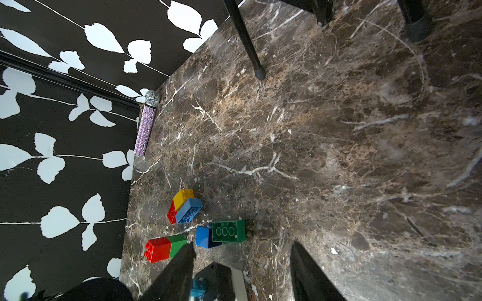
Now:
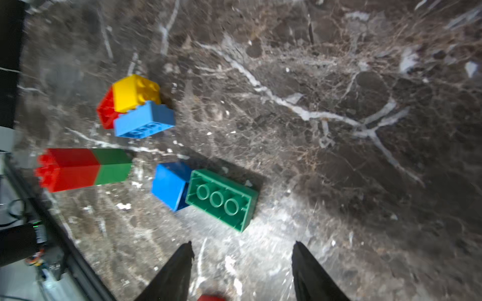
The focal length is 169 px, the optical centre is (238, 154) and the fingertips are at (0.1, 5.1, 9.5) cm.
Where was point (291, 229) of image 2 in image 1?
[264, 232]
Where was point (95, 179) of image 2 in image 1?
[169, 252]
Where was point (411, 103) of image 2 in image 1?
[280, 150]
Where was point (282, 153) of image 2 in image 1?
[248, 194]
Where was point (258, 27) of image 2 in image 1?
[224, 147]
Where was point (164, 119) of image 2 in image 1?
[197, 204]
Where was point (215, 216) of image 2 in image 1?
[226, 241]
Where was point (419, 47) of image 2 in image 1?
[273, 131]
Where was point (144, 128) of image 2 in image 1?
[189, 212]
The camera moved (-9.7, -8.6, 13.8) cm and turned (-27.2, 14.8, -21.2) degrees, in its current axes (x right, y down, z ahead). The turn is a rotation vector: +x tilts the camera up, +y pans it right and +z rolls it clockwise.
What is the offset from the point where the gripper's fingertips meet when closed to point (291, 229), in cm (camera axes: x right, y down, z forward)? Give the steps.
Match in image 1: (264, 232)
Lens distortion: small
Without the rotation = (264, 232) rotated by (27.2, -14.8, 21.2) degrees = (207, 144)
Parallax in y = 144 - 229 = -85 px
Pixels from centre = 144 - 154 = -10 px
Depth = (focal length * move down - pixels from centre * move ahead) / parallax = (169 * (-8.6) - (-10) * 13.8) / (-85) = (-1453.4 - (-138)) / (-85) = -1315.4 / (-85) = 15.5 cm
Right of the camera: about 4.8 cm
Down from the camera: about 6.3 cm
From the fingertips = (right, down, depth) - fingertips = (4.8, 6.3, 15.5) - (0.1, 5.1, 9.5) = (4.7, 1.2, 6.0) cm
Between the fingers? no
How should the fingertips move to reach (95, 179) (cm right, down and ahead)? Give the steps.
Match in image 1: (169, 252)
Lens distortion: small, but non-square pixels can throw off triangulation
Depth by eye: about 21.0 cm
Right of the camera: about -17.8 cm
Down from the camera: about 2.9 cm
From the fingertips = (right, down, depth) - fingertips = (-17.8, 2.9, 21.0) - (0.1, 5.1, 9.5) = (-17.9, -2.2, 11.5) cm
Between the fingers? no
